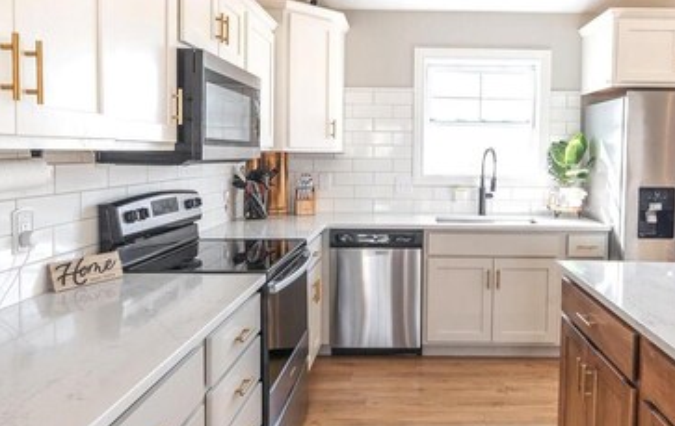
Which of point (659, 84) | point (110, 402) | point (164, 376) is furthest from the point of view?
point (659, 84)

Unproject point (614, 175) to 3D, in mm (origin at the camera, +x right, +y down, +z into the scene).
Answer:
(1742, -233, 3259)

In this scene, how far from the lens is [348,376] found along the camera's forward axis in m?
3.31

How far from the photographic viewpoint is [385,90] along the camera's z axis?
404 cm

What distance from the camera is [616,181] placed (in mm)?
3230

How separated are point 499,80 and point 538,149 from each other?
0.60m

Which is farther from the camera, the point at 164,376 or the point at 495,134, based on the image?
the point at 495,134

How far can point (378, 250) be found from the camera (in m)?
3.50

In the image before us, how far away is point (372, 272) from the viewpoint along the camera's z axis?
11.6 feet

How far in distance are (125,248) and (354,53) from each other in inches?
98.5

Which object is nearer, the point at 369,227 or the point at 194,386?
the point at 194,386

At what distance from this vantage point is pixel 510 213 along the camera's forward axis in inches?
156

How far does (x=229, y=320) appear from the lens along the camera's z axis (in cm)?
172

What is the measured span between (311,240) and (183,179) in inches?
28.5

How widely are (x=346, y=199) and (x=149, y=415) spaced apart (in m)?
2.99

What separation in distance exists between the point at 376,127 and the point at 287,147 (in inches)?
33.4

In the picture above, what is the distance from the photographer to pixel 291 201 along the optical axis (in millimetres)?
4111

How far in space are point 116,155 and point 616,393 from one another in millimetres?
1831

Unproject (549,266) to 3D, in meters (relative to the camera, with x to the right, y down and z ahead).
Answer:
(1.36, 0.34, 3.39)

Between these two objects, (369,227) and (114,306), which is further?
(369,227)

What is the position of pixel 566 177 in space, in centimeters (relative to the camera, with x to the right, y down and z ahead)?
(162, -25, 372)

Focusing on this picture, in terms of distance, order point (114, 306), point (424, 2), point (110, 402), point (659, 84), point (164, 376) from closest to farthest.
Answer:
point (110, 402) < point (164, 376) < point (114, 306) < point (659, 84) < point (424, 2)

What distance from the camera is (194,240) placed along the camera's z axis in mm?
2734
